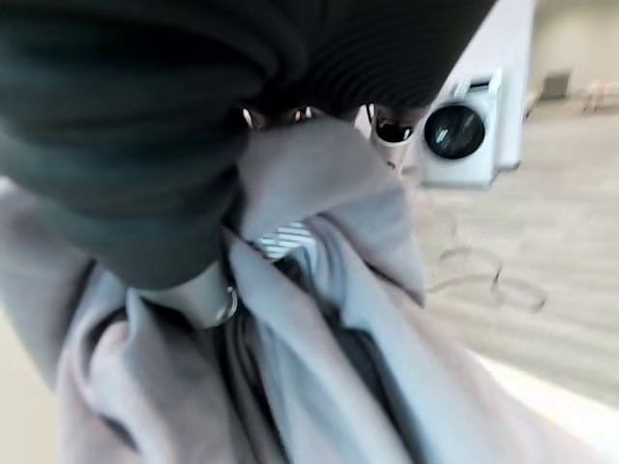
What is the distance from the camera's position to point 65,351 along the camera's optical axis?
0.12m

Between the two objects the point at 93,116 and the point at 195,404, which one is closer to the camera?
the point at 93,116

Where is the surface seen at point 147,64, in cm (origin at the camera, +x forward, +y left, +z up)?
(5.3, 2.5, 3.1)

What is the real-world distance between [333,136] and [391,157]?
0.150 feet

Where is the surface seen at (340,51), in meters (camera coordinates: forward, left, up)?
(0.071, -0.011, 0.045)

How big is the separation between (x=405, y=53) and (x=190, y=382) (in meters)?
0.12

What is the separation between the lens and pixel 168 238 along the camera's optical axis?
0.09 m

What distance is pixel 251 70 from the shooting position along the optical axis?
6.4cm

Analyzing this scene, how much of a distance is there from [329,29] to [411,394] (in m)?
0.11

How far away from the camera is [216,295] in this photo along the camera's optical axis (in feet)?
0.36

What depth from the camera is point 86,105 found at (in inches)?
2.11

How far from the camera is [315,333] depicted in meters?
0.11

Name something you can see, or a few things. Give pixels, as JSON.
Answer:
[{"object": "grey garment", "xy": [319, 318]}]

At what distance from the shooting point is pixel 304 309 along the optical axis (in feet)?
0.35

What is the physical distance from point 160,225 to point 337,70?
62 millimetres

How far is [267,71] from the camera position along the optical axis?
0.07 metres

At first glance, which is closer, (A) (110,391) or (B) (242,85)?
(B) (242,85)

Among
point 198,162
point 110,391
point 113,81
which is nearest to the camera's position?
point 113,81
